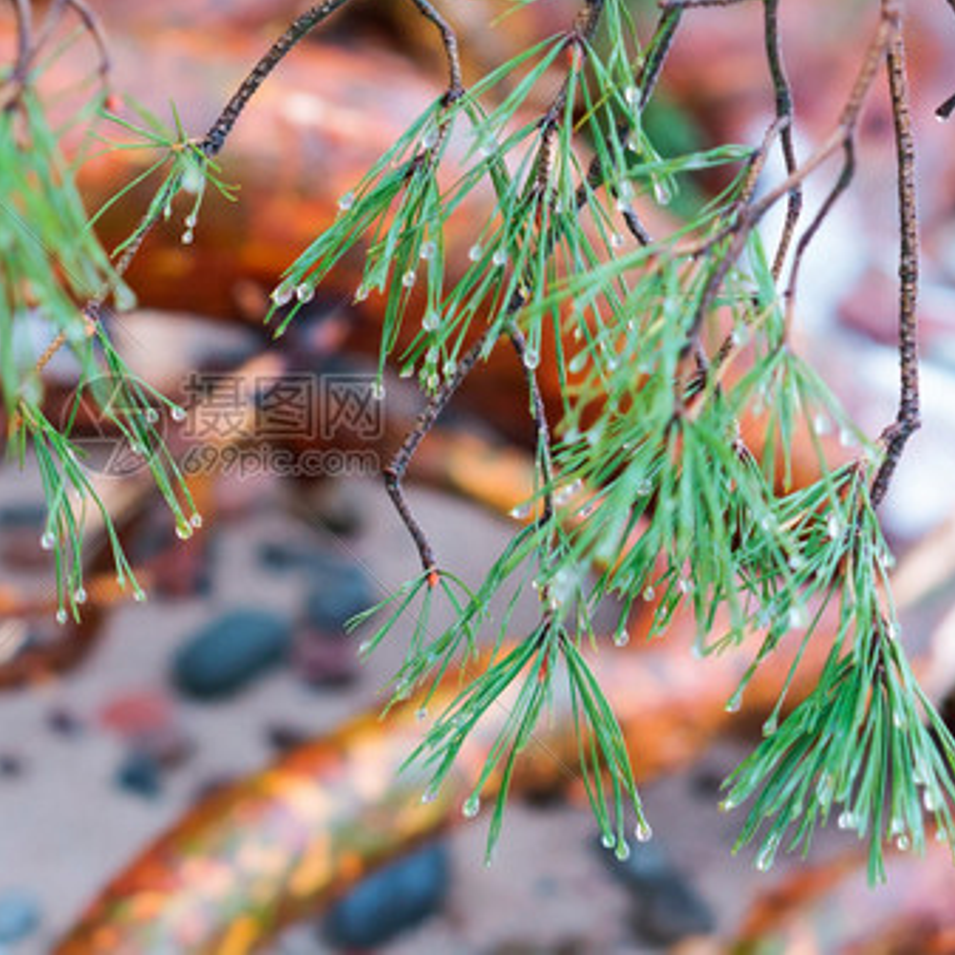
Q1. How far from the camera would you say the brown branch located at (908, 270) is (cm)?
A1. about 48 cm

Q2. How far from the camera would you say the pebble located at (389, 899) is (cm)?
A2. about 87 cm

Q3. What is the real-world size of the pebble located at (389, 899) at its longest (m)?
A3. about 0.06 m

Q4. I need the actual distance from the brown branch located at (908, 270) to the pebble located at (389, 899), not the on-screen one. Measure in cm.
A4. about 46 cm

